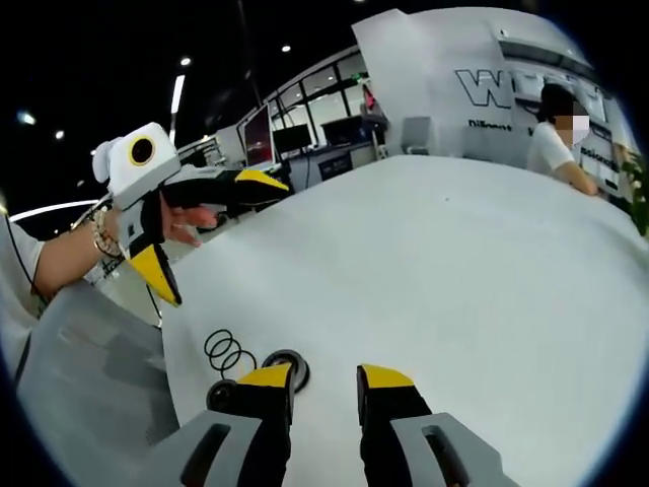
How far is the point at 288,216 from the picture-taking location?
52.9cm

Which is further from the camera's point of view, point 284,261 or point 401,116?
point 401,116

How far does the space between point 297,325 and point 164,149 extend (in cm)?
22.5

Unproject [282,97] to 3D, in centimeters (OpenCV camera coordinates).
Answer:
(-94.5, -347.5, 355.3)

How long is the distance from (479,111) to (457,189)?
6.376ft

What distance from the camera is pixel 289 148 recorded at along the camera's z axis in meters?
2.484

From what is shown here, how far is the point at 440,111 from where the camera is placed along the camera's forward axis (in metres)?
1.556

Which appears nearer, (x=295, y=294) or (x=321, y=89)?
(x=295, y=294)

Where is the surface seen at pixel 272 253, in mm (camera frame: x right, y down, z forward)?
(-99, -13, 381)

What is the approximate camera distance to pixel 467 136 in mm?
1539

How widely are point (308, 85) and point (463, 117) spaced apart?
2.977 metres

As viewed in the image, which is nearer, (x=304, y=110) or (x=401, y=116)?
(x=401, y=116)

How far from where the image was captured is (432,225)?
0.327 metres

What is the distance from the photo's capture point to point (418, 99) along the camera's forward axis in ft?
5.286

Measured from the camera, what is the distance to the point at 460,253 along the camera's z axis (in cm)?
25.2

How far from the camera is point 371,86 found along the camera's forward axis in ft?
5.986

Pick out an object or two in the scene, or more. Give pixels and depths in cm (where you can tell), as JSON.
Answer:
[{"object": "rings", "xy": [225, 350]}, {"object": "wheel", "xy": [303, 372], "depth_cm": 15.5}]

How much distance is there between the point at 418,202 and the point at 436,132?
199.1 centimetres
